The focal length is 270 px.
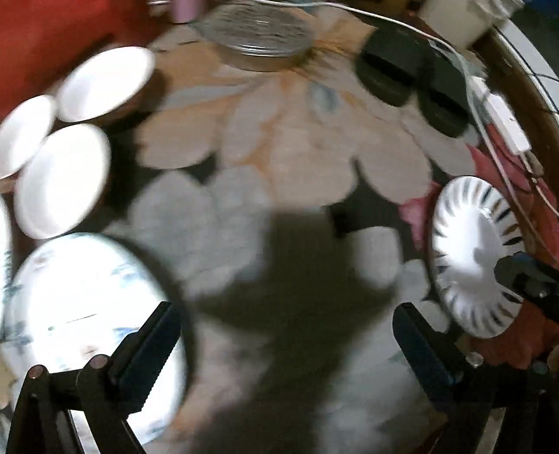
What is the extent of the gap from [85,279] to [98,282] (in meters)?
0.015

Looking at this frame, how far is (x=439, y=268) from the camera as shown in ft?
0.805

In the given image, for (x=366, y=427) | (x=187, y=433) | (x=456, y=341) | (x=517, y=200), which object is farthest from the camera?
(x=517, y=200)

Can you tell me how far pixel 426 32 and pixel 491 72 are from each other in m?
0.190

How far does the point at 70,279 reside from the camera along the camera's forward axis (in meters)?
0.185

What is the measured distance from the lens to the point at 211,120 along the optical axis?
0.263 metres

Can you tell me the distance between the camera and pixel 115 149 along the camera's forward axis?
0.779 ft

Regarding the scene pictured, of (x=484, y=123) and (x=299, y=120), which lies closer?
(x=299, y=120)

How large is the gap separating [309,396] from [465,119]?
16.83 inches

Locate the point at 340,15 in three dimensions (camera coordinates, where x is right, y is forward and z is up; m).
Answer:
(0.109, 0.376, 0.402)

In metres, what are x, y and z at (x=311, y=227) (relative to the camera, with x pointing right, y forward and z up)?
(0.030, 0.247, 0.000)

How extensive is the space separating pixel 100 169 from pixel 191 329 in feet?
0.509

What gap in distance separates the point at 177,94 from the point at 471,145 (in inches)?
16.90

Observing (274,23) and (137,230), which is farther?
(274,23)

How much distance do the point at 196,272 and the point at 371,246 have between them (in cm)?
16.6

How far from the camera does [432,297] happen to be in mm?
247

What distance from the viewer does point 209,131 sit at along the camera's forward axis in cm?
25.9

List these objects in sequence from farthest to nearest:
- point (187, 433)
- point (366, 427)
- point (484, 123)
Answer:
point (484, 123)
point (366, 427)
point (187, 433)

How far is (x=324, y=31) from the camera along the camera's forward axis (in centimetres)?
34.7

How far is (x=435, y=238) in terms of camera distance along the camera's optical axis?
0.800 feet

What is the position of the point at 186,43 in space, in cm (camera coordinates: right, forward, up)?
(-13.4, 29.6, 26.0)

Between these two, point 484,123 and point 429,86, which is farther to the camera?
point 484,123

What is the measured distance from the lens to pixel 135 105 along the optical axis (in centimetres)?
24.0
